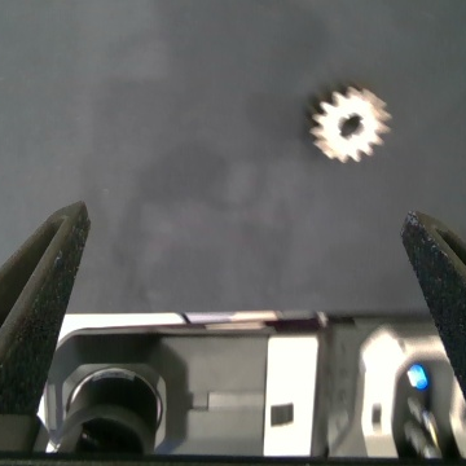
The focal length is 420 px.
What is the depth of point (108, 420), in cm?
35.4
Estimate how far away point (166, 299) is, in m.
0.342
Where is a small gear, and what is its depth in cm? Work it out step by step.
Position in the image: (350, 127)
Edges: (324, 153), (375, 95)
Apparent size = √((375 - 324)² + (153 - 95)²) = 77 px
Actual size ≈ 4.1 cm
Depth = focal length · actual size / apparent size = 420 · 4.1 / 77 = 22.4 cm
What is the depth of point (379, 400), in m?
0.470
